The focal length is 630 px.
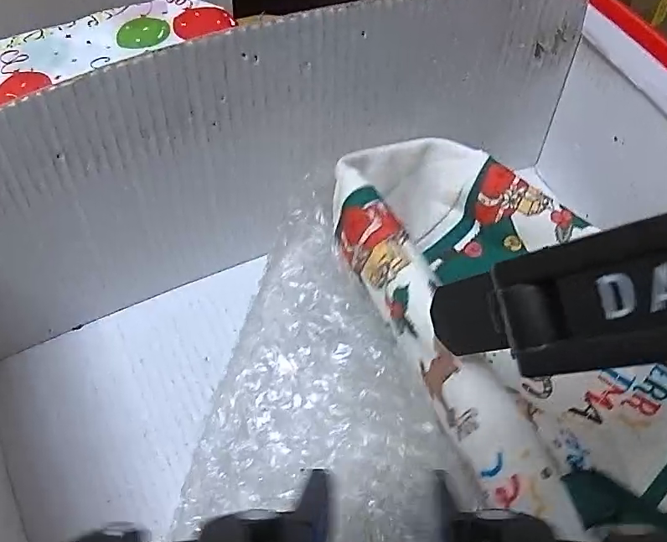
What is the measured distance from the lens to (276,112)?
7.91 inches

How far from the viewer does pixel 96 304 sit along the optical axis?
0.222m

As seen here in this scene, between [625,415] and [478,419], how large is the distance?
65mm

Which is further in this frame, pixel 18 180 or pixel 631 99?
pixel 631 99

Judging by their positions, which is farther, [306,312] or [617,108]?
[617,108]

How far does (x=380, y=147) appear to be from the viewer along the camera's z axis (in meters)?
0.231

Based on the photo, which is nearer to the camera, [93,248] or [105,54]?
[93,248]

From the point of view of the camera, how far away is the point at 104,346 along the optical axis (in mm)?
223

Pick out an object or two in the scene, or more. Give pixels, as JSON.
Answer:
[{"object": "clear bubble-wrap sheet", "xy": [299, 381]}]

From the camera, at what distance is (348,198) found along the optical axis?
0.203 meters

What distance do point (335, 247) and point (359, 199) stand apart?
0.060ft

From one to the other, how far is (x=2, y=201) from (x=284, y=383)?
104 millimetres

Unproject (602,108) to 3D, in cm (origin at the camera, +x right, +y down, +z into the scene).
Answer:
(10.7, -6.8, 23.2)

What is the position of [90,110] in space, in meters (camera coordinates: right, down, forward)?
(-0.070, -0.047, 0.168)

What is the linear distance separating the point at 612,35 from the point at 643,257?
16.6 centimetres

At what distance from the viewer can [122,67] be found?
0.165 m

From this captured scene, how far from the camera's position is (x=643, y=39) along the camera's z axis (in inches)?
7.82

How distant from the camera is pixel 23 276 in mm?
195
